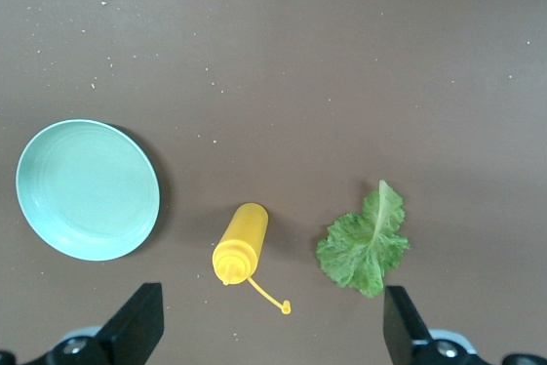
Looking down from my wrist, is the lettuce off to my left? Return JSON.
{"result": false}
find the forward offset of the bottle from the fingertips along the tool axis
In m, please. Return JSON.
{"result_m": 0.210}
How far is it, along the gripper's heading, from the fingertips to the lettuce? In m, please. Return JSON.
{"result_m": 0.333}
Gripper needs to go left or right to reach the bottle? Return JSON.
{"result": "left"}
